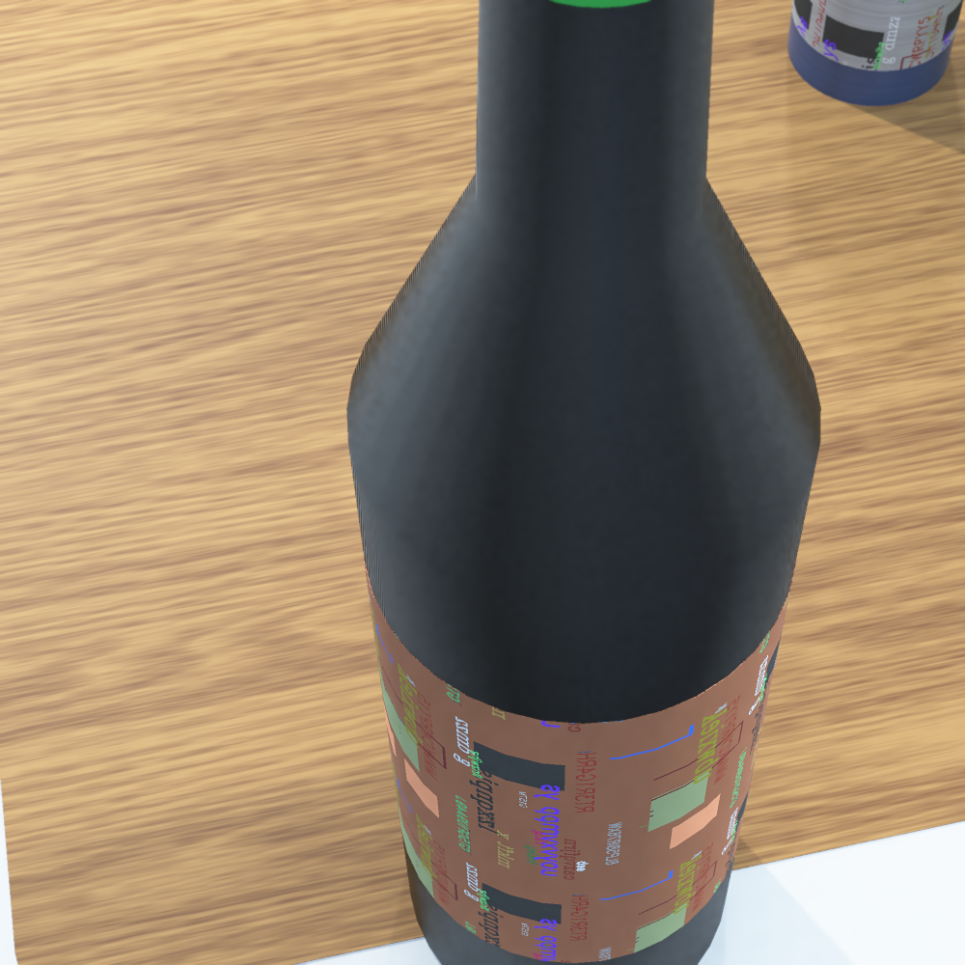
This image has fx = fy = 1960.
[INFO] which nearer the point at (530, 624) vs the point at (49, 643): The point at (530, 624).
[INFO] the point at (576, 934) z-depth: 40.0 centimeters.
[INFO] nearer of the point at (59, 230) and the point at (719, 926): The point at (719, 926).
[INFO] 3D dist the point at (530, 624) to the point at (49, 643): 24.1 centimeters.
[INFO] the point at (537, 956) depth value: 41.3 centimeters.
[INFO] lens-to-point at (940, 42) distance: 59.4 centimeters.
